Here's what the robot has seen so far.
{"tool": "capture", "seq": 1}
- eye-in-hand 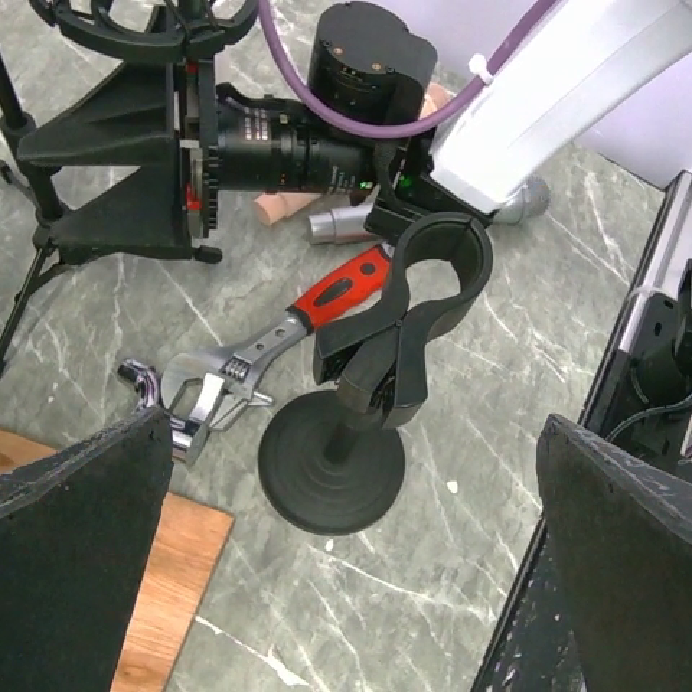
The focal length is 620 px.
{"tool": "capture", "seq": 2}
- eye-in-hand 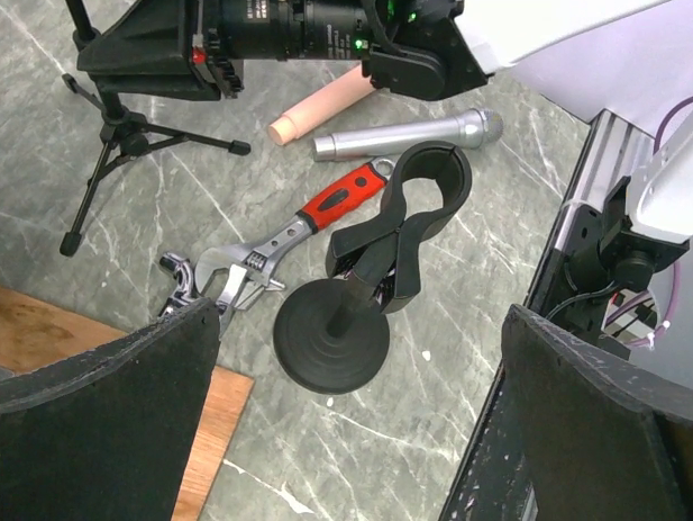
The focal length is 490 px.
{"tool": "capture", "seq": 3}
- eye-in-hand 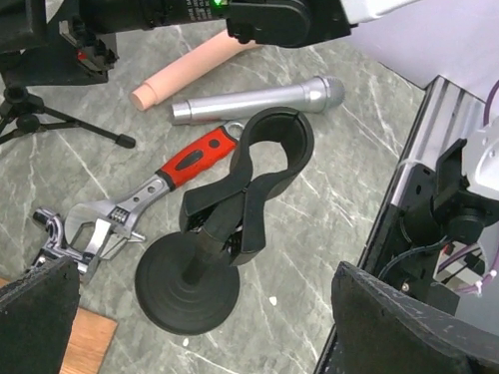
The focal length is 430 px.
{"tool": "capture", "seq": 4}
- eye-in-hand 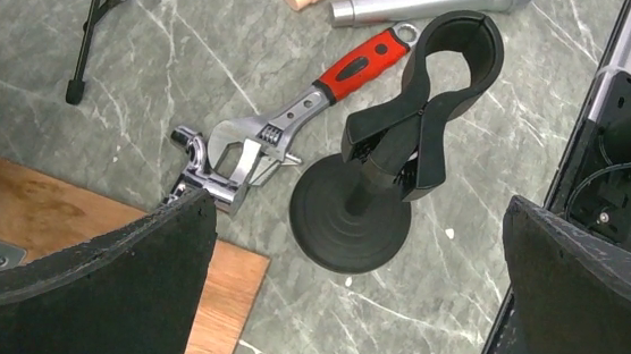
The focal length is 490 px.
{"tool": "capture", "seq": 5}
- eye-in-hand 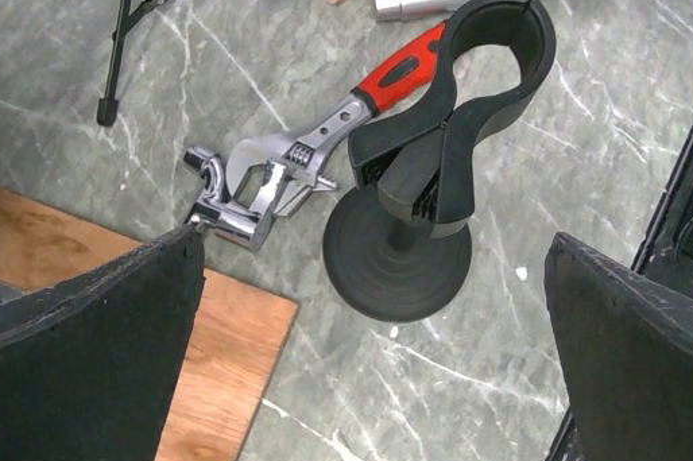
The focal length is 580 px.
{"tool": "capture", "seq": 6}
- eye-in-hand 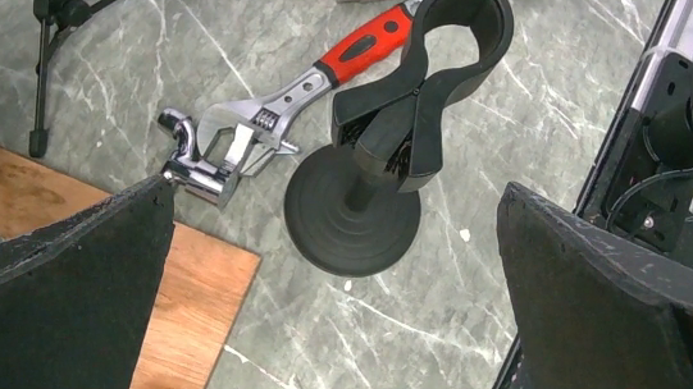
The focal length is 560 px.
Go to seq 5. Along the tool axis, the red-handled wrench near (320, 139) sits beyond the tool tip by 22 centimetres.
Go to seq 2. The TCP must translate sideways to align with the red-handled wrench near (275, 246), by 10 centimetres left.
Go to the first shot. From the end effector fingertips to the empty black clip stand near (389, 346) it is 11 centimetres.
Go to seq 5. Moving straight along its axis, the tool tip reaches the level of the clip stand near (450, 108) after 7 centimetres.
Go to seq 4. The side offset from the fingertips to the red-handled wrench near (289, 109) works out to 8 centimetres left.
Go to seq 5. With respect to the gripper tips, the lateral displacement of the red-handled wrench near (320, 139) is 6 centimetres left.
